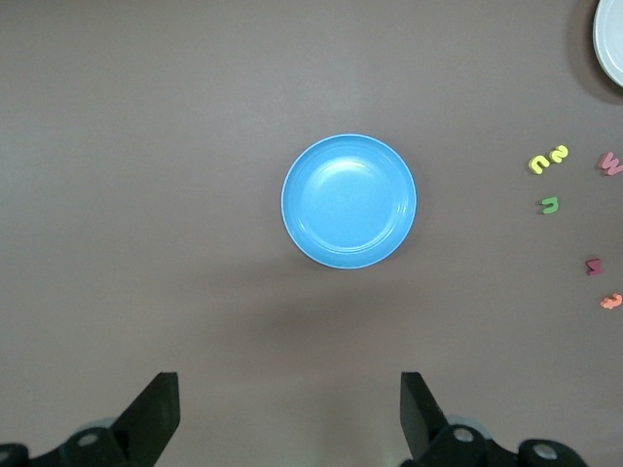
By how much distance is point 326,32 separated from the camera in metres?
0.534

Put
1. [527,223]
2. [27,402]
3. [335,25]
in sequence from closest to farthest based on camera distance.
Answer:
[335,25]
[527,223]
[27,402]

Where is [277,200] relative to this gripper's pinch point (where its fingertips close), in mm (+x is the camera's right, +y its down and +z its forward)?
(-45, -118, 410)

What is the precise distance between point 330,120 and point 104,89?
0.331 m

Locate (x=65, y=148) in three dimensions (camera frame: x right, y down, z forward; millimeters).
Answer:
(-370, -133, 556)

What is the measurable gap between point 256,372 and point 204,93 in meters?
0.443

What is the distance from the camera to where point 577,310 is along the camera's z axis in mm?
612

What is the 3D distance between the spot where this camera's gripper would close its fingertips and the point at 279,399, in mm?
514

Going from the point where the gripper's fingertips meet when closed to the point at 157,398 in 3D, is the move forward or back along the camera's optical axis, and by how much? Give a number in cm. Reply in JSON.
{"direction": "back", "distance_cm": 3.5}

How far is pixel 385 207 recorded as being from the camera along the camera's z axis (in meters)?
0.570

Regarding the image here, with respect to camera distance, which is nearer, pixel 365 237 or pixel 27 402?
pixel 365 237

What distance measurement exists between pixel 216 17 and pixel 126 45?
13.6 cm

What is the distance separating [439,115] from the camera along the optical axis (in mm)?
556

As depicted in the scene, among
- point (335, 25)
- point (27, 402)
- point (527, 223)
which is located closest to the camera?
point (335, 25)

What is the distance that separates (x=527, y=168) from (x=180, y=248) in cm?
54.6

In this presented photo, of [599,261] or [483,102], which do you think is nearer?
[483,102]

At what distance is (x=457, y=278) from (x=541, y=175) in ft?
0.665

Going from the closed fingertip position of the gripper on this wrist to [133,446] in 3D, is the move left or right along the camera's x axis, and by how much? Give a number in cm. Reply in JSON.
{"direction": "left", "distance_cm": 4.5}

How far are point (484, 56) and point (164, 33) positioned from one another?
0.459m

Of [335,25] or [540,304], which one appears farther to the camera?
[540,304]

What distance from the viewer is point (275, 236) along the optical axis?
0.584m

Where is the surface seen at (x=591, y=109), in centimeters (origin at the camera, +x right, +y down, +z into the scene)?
(41.3, -19.2, 55.7)

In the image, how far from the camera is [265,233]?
0.583m

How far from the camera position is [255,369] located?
621 millimetres

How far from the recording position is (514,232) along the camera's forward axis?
587 millimetres

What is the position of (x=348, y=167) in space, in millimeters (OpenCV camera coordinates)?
(50, -104, 561)

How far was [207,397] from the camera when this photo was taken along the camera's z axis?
0.629m
